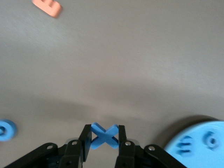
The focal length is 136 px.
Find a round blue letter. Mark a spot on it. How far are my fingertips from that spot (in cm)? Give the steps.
Where the fingertips would meet: at (104, 136), depth ≈ 16.4 cm
Round blue letter: at (5, 130), depth ≈ 20.5 cm
Forward = object depth − fingertip depth = 20.5 − 16.4 = 4.1 cm
Right of the fingertips ≈ -15.4 cm
Down from the fingertips ≈ 0.7 cm
Total distance = √(forward² + right² + down²) = √(4.1² + (-15.4)² + 0.7²) = 16.0 cm
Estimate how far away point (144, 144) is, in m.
0.243
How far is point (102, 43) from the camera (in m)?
0.206
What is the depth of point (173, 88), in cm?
23.1
